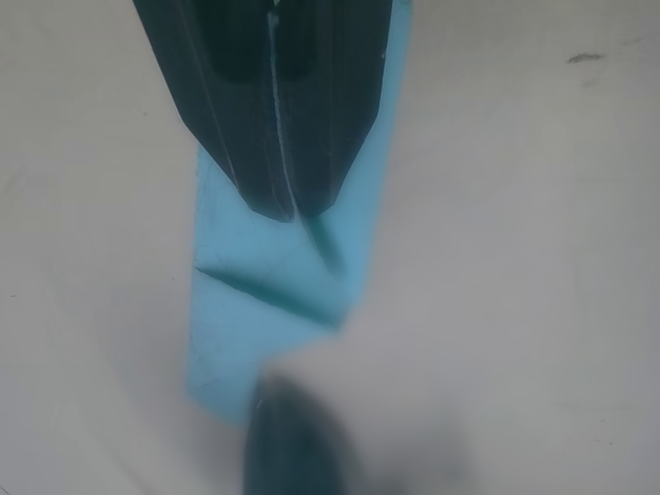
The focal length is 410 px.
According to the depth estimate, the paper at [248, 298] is 11.9 cm from the camera.
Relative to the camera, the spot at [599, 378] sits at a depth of 10.9 cm.
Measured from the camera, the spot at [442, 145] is 9.3 cm away.
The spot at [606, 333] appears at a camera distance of 10.3 cm.
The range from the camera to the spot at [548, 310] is 10.4 cm.
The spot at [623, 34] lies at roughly 7.8 cm from the camera.
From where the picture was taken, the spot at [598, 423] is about 11.5 cm away.
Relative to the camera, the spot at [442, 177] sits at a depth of 9.6 cm.
